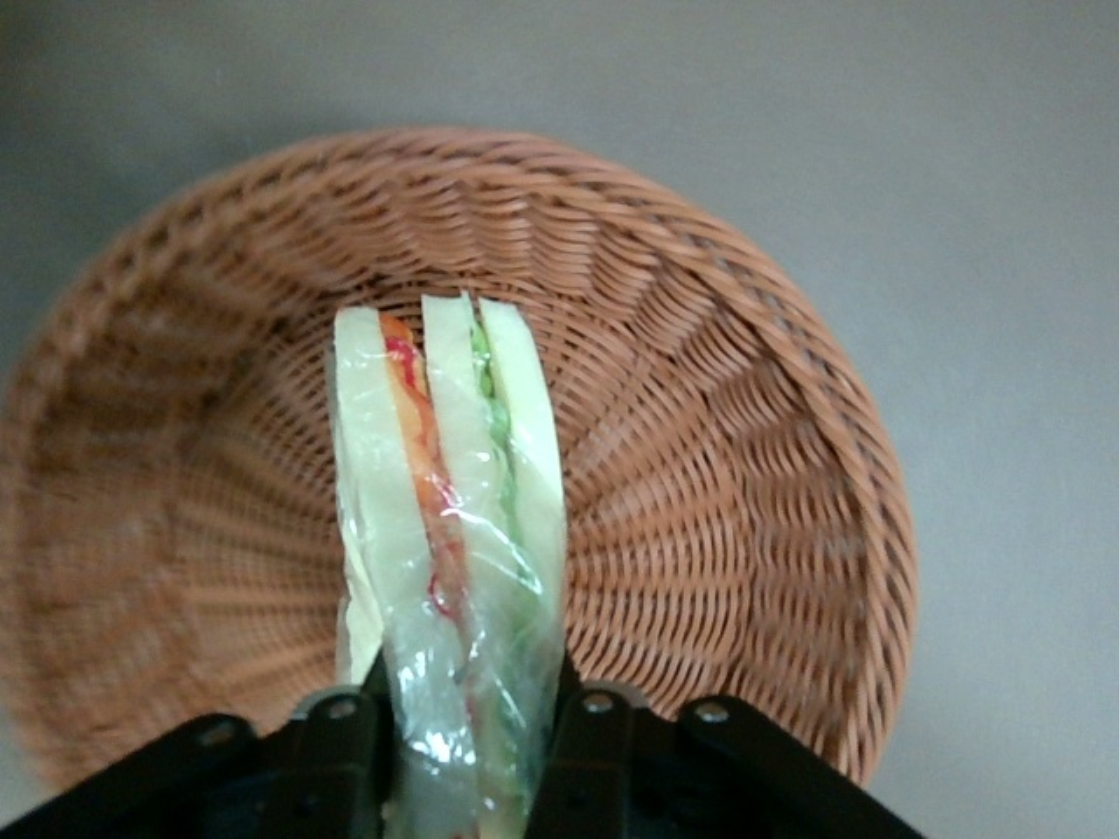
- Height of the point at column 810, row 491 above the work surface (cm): 3.9
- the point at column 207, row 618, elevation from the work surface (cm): 1.5
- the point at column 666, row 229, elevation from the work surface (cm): 5.1
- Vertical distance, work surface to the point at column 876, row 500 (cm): 5.6
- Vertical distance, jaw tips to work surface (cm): 10.1
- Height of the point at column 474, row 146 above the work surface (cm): 5.3
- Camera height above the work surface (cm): 25.3
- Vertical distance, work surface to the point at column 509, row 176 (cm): 5.1
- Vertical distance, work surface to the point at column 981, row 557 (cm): 0.0
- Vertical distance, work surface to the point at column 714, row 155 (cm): 0.0
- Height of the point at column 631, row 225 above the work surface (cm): 5.2
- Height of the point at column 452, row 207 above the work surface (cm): 3.7
